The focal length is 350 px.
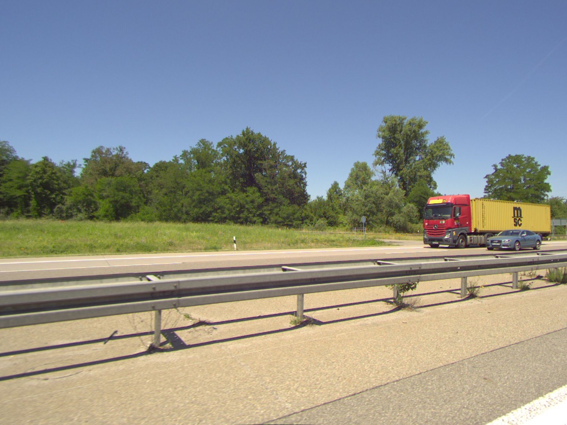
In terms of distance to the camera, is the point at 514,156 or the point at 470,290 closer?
the point at 470,290

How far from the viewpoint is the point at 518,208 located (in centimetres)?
3099

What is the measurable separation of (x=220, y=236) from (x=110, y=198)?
2165 inches

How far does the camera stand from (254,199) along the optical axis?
247 ft

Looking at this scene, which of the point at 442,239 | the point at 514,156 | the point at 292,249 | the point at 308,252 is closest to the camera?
the point at 308,252

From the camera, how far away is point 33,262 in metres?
13.4

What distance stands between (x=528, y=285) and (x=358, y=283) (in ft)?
17.8

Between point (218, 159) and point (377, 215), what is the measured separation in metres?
37.6

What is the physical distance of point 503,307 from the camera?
602cm

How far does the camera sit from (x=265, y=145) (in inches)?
3135

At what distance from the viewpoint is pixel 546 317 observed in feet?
17.6

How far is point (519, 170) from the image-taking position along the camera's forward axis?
73708mm

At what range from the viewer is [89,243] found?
23.1 m

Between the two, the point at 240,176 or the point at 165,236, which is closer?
the point at 165,236

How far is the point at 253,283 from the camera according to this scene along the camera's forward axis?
14.2ft

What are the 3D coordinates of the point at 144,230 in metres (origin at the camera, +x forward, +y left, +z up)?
(29.25, 11.71, -1.49)

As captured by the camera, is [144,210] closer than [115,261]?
No

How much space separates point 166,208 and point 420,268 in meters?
75.4

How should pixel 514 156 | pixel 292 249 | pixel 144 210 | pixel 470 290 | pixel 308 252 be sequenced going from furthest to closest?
pixel 514 156
pixel 144 210
pixel 292 249
pixel 308 252
pixel 470 290

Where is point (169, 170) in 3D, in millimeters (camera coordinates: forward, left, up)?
(76852, 25196, 8902)

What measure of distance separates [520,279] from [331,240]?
25.0 m

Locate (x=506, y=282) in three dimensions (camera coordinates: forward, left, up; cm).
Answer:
(840, -533, -161)

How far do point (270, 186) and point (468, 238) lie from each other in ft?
178
